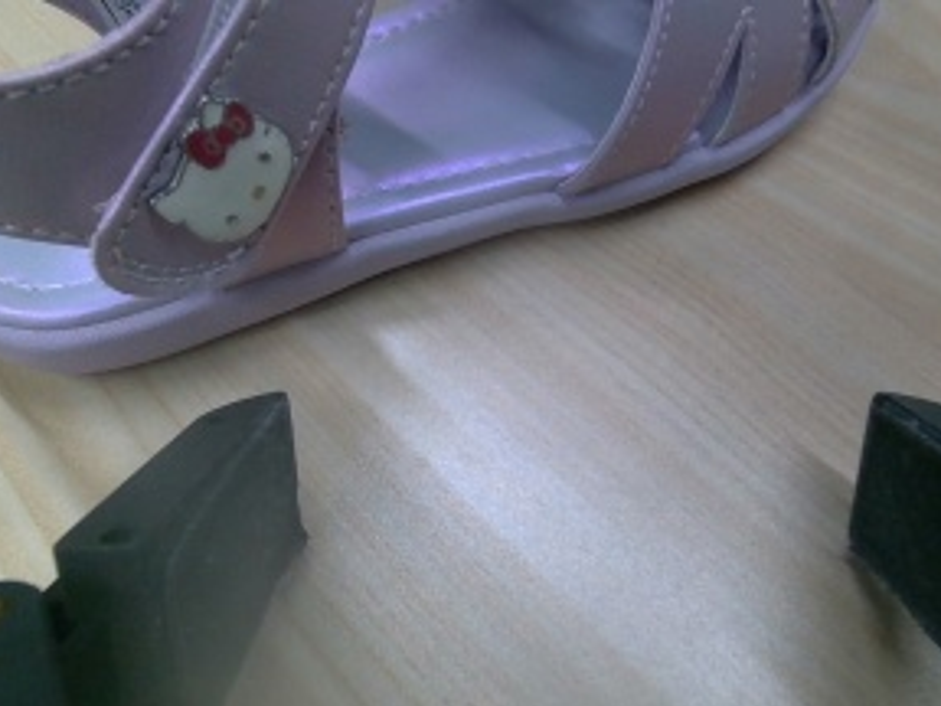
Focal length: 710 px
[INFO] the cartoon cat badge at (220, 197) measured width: 1.2 centimeters
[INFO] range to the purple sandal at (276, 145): 8.1 centimeters
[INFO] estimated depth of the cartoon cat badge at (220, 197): 7.9 centimeters
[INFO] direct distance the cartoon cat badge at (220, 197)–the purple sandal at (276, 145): 0.9 centimeters
